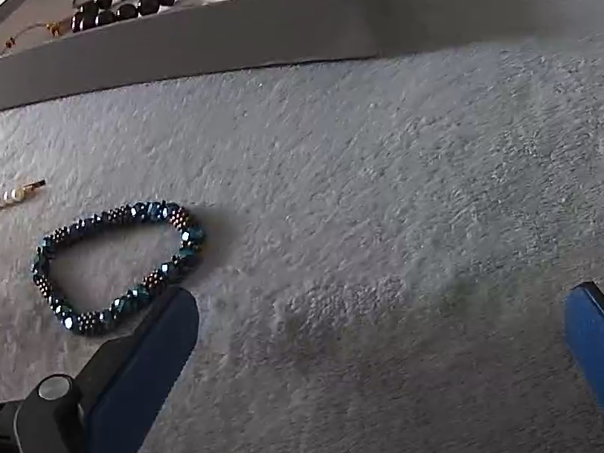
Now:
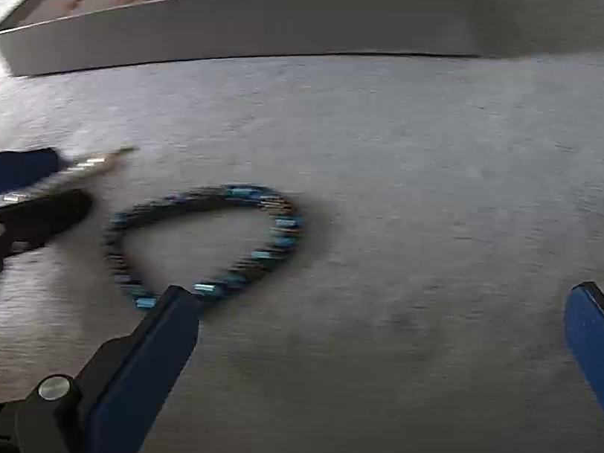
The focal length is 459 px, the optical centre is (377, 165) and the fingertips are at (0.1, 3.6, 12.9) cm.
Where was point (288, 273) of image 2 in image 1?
[191, 284]
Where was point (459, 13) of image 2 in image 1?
[357, 15]
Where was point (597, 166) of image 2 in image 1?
[500, 154]
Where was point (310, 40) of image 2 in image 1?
[220, 57]
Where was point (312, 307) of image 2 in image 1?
[215, 314]
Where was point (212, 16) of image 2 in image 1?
[134, 43]
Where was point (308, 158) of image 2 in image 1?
[214, 171]
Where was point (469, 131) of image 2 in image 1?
[367, 131]
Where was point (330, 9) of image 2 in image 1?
[240, 25]
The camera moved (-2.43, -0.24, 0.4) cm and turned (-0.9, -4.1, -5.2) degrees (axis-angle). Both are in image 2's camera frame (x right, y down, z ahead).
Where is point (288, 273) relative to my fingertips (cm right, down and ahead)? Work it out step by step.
In image 1: (191, 284)
Lens distortion: too large to triangulate
Depth by eye ~ 13.1 cm
Right of the camera = (x - centre x) * depth / focal length = (288 - 377) * 13.1 / 459 = -2.5 cm
Down from the camera = (y - centre y) * depth / focal length = (273 - 165) * 13.1 / 459 = 3.1 cm
Offset = (right, down, depth) - fingertips = (-2.5, 3.1, 13.1) - (0.1, 3.6, 12.9) = (-2.6, -0.5, 0.2) cm
Between the fingers? maybe
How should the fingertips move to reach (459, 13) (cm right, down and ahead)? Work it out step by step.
In image 1: (357, 15)
Lens distortion: too large to triangulate
Depth by eye ~ 18.2 cm
Right of the camera ~ 3.4 cm
Down from the camera ~ -6.4 cm
Offset = (right, down, depth) - fingertips = (3.4, -6.4, 18.2) - (0.1, 3.6, 12.9) = (3.3, -10.0, 5.3) cm
Between the fingers? no
